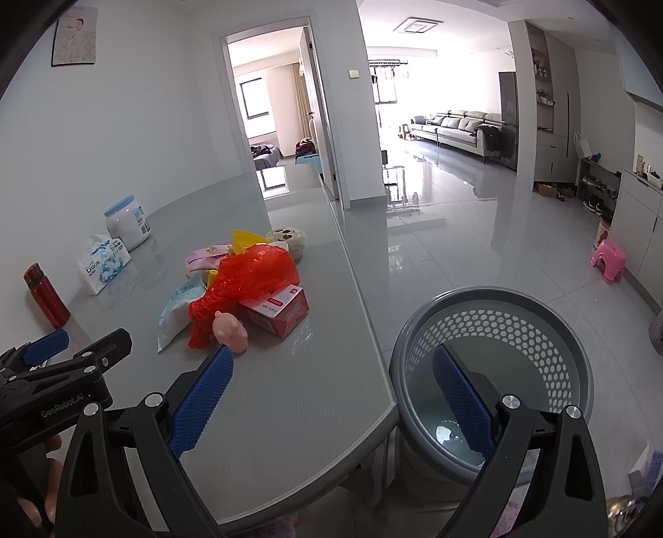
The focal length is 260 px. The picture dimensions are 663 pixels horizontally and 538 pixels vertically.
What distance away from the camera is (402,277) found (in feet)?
4.955

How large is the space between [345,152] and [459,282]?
155.0 cm

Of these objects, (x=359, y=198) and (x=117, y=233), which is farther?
(x=359, y=198)

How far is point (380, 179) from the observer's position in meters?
2.343

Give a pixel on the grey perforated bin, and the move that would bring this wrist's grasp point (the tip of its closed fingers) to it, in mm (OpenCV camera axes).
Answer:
(489,356), offset (256, 83, 217)

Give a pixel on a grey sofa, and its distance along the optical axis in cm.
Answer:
(452, 124), 439.7 cm

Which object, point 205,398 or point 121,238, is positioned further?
point 121,238

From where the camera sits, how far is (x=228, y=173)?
6.865ft

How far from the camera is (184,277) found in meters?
0.436

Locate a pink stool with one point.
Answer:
[609, 261]

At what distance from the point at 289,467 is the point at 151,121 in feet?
5.445

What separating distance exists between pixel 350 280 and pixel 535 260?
1.809 meters

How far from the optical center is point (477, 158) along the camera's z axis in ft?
12.470

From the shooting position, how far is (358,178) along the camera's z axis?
2313 mm

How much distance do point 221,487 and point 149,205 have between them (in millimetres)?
1382

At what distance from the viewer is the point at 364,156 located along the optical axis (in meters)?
2.172

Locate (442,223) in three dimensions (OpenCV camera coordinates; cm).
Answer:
(93.7, -50.7, 197.8)

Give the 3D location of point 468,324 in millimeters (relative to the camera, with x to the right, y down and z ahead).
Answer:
(206, 62, 344)

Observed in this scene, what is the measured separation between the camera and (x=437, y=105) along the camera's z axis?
15.585ft

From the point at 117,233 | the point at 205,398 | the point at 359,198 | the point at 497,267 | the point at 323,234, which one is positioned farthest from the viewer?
the point at 359,198
